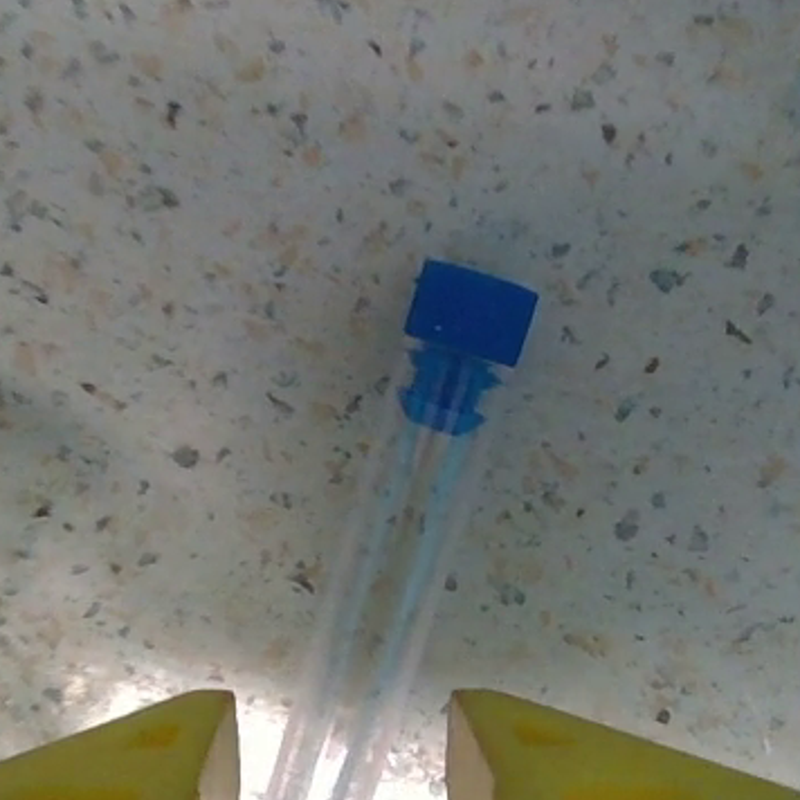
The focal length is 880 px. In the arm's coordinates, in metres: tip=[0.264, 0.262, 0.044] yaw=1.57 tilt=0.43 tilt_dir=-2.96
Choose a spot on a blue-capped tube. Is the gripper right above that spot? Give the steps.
Blue-capped tube: at (389, 535)
Going straight down, the gripper lands at: (359, 642)
Offset right in the picture ≈ 0.004 m
Offset up in the picture ≈ 0.016 m
Picture right, in the arm's axes = (cos(yaw), sin(yaw)) = (cos(1.57), sin(1.57)) = (0.001, 1.000)
Picture up, in the arm's axes = (-sin(yaw), cos(yaw)) = (-1.000, 0.001)
Move = offset right * picture right + offset up * picture up = 0.004 * (0.001, 1.000) + 0.016 * (-1.000, 0.001) = (-0.016, 0.004) m
Goal = tip + move = (0.264, 0.262) + (-0.016, 0.004) = (0.248, 0.266) m
Length of the move = sqrt((-0.016)^2 + 0.004^2) = 0.016 m
Lined up (within 0.02 m)? 0.016 < 0.02, so yes
